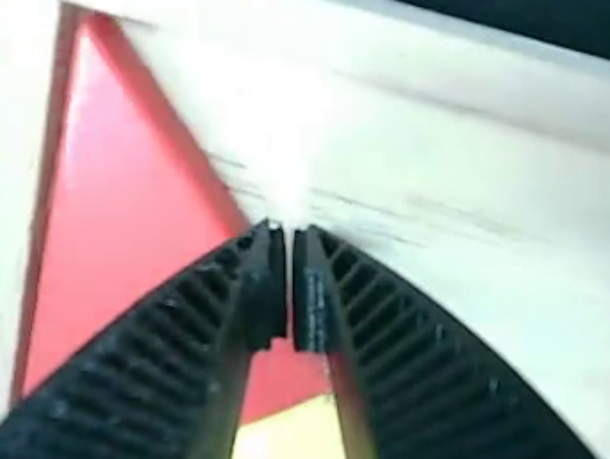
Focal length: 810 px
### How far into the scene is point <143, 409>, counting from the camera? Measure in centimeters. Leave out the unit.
9.5

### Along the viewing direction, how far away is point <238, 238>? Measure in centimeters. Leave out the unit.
12.3

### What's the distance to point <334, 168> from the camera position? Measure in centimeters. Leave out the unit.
12.3

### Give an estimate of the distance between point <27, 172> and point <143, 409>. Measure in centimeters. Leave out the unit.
4.7

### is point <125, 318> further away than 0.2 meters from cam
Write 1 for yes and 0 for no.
0

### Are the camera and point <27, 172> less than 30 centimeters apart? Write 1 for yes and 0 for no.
1

